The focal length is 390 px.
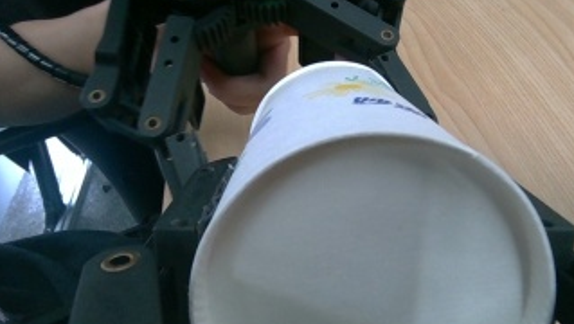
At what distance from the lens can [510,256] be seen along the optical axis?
0.067 meters

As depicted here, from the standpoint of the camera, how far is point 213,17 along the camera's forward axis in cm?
15.3

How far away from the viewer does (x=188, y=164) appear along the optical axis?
12.7cm

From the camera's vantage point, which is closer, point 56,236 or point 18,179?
point 56,236

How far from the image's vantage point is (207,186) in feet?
0.304

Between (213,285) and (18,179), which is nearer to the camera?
(213,285)

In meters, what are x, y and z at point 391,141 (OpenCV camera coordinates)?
(0.017, -0.003, 0.062)

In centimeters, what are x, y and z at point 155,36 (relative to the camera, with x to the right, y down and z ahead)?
(-5.0, -4.8, 15.2)

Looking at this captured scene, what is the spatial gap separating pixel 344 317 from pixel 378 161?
0.095 feet

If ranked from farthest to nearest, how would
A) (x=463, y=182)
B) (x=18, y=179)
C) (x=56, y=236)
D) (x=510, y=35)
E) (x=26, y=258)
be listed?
(x=18, y=179)
(x=56, y=236)
(x=26, y=258)
(x=510, y=35)
(x=463, y=182)

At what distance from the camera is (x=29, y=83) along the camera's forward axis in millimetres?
319

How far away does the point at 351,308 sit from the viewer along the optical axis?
0.069 metres

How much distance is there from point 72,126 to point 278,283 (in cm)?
43.4

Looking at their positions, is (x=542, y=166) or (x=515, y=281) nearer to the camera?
(x=515, y=281)

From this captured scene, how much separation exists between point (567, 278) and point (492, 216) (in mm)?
23

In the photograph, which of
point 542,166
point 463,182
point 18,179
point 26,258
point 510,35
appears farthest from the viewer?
point 18,179

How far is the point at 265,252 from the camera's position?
2.65 inches

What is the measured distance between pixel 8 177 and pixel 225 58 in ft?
5.231

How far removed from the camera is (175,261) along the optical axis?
7.9 cm

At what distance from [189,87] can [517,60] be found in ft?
0.854

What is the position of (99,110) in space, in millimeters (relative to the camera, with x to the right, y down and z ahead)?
(-61, -17, 132)

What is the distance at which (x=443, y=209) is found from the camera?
0.065 metres

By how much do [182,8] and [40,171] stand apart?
1347 mm
